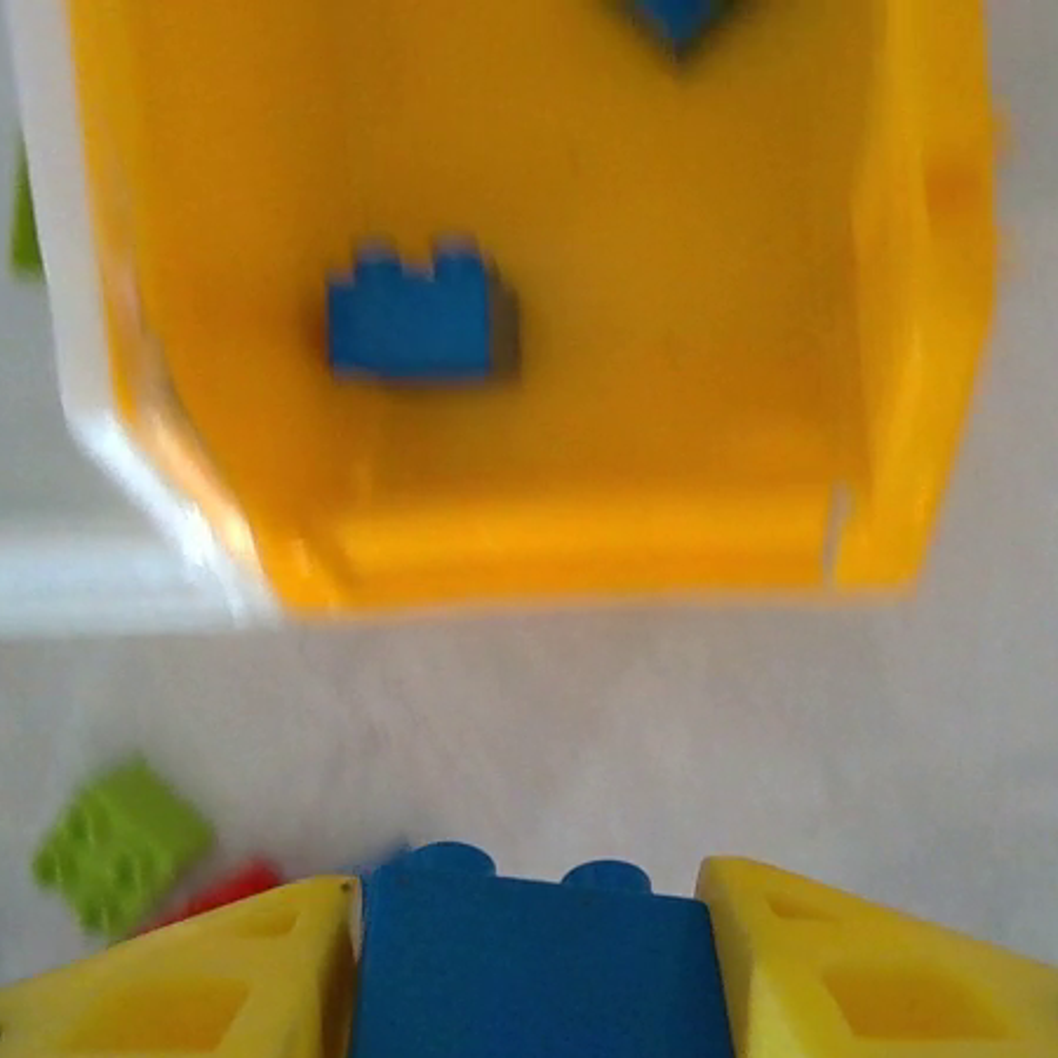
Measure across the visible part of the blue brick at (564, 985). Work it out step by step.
Actual span ≈ 3.0 cm
Opposite edges: (360, 969), (723, 999)
Span in the image = √((723 - 360)² + (999 - 969)²) = 364 px
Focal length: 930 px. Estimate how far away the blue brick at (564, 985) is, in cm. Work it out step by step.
Distance from the camera = focal length · actual span / span in the image = 930 · 3.0 / 364 = 7.7 cm
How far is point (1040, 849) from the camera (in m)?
0.19
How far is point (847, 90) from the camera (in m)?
0.18
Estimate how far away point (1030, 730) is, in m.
0.19
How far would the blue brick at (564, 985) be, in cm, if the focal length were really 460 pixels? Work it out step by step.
Distance from the camera = focal length · actual span / span in the image = 460 · 3.0 / 364 = 3.8 cm
